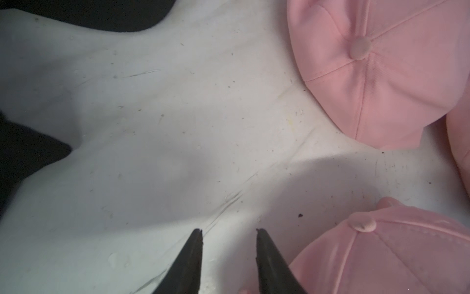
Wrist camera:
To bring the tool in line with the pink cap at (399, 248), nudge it right.
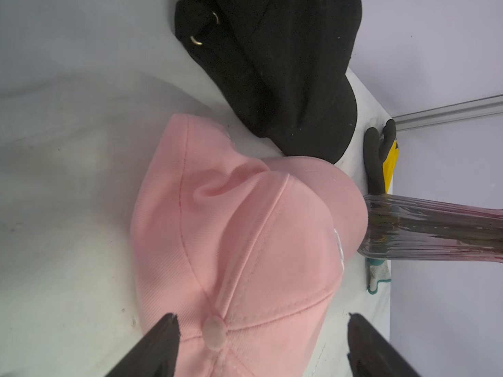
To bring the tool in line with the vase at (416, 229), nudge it right.
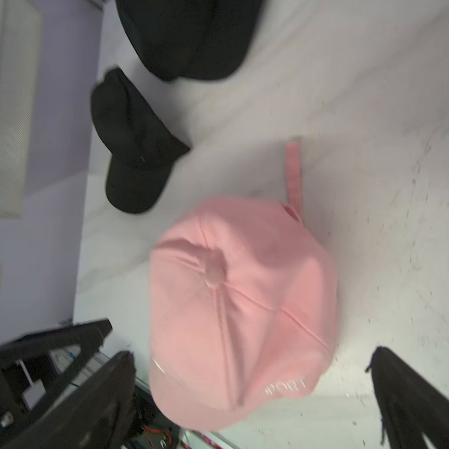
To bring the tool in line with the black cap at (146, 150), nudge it left.
